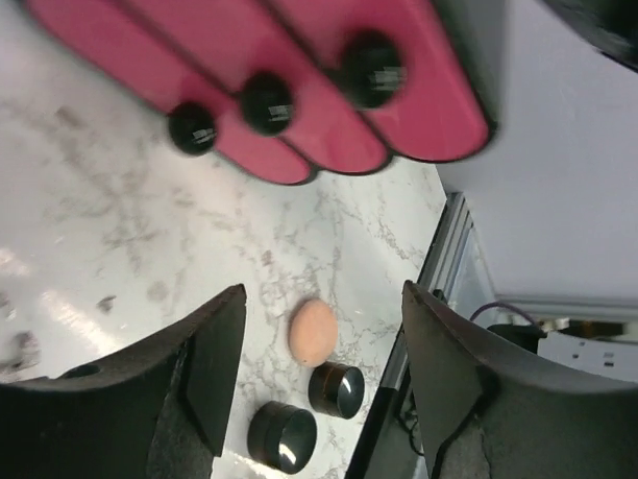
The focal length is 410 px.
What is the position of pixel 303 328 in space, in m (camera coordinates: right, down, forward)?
(-0.013, 0.074, 0.344)

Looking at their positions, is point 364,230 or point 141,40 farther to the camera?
point 364,230

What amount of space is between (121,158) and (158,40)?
0.251ft

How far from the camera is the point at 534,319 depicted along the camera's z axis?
814mm

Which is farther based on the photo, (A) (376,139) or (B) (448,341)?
(A) (376,139)

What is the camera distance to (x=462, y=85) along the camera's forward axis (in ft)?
0.584

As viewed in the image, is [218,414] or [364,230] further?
[364,230]

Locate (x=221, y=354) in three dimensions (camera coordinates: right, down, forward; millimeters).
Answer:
(-27, 32, 113)

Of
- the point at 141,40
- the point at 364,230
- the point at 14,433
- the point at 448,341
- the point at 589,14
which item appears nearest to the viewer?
the point at 14,433

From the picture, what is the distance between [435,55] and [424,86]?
1.8cm

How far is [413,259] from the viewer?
0.550m

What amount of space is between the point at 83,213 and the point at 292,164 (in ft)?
0.421

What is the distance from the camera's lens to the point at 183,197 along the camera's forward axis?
0.268 metres

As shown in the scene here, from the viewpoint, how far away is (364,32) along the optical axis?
15.9cm

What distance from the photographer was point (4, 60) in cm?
19.4

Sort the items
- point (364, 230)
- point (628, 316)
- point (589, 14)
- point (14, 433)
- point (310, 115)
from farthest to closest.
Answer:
point (628, 316), point (364, 230), point (310, 115), point (589, 14), point (14, 433)

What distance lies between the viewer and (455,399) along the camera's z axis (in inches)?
3.37

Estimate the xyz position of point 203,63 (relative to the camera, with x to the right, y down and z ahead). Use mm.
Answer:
(-56, -86, 199)

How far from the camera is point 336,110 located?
0.213 meters

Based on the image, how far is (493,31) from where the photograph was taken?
0.624 feet

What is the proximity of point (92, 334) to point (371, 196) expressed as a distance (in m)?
0.321

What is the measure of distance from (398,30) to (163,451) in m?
0.157

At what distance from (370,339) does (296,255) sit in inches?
6.14
